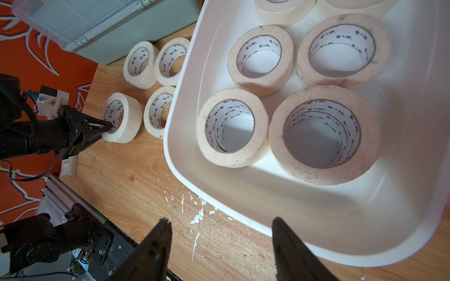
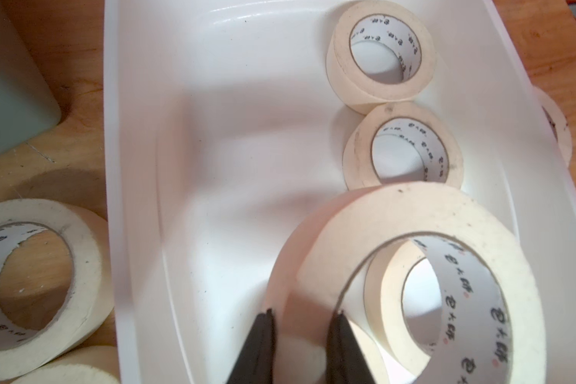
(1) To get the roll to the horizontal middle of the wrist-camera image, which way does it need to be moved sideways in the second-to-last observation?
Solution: Left
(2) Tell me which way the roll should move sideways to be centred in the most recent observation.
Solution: Left
